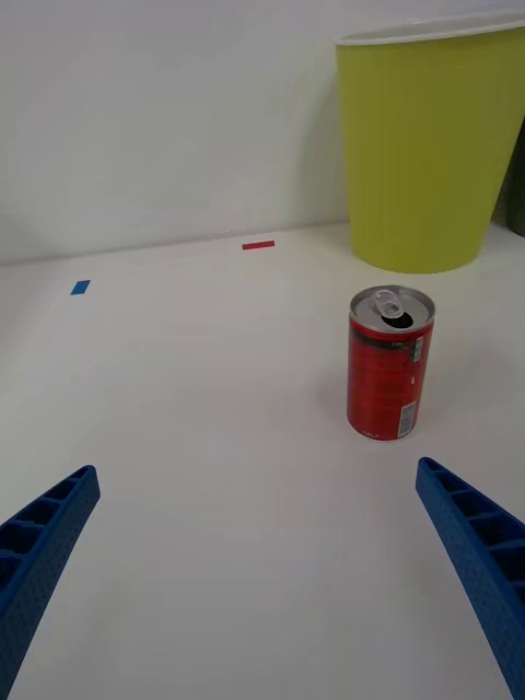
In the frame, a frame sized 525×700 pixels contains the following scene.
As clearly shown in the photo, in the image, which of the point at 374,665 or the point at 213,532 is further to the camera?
the point at 213,532

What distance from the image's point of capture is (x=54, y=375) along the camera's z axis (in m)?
0.42

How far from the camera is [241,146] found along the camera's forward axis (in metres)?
0.56

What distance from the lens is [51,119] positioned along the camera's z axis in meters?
0.53

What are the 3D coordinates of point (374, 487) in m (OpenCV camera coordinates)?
(0.074, 0.087, 0.278)

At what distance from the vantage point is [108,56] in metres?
0.49

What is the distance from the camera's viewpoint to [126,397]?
378 mm

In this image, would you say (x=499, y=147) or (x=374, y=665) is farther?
(x=499, y=147)

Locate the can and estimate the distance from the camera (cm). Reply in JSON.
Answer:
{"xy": [392, 364], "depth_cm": 26.6}

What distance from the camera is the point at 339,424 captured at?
325mm

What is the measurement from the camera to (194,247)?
616 millimetres

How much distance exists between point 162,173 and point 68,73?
14.8cm

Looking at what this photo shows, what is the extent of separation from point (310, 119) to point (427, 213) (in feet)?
0.69

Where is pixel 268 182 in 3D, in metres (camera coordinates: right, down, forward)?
(0.010, -0.234, 0.588)

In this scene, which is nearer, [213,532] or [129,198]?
[213,532]

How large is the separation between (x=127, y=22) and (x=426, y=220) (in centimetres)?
39.5

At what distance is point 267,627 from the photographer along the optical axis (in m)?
0.22

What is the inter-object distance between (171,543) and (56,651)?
0.248 feet
